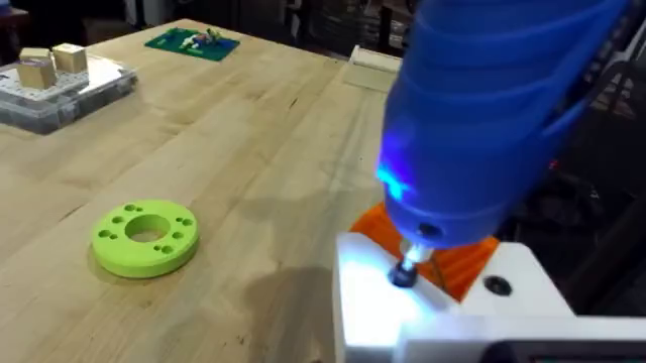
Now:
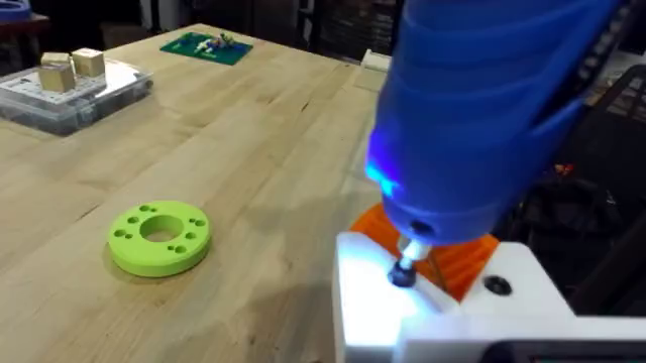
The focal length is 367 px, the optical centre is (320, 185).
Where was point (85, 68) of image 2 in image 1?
[66, 64]
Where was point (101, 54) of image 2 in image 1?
[83, 50]
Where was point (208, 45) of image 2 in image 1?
[194, 41]
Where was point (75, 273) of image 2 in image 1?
[58, 276]
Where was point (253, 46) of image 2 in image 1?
[240, 42]
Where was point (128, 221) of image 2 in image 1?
[113, 221]
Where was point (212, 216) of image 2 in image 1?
[199, 215]
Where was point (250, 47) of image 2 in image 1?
[237, 43]
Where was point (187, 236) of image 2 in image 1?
[174, 236]
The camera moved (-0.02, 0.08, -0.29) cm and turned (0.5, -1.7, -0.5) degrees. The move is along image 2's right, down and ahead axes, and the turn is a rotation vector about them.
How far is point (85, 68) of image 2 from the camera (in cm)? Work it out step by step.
Same point in image 1: (66, 64)
Lens distortion: small
Corrected for the turn = (66, 64) rotated by (-0.5, 1.7, 0.5) degrees = (83, 68)
Parallax in x = 83 - 85 = -2 px, too small to triangulate
Depth ≈ 54.3 cm
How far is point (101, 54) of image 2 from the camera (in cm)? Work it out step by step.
Same point in image 1: (83, 50)
Lens distortion: small
Corrected for the turn = (83, 50) rotated by (-0.5, 1.7, 0.5) degrees = (100, 54)
Parallax in x = 100 - 101 = -1 px, too small to triangulate
Depth ≈ 55.1 cm
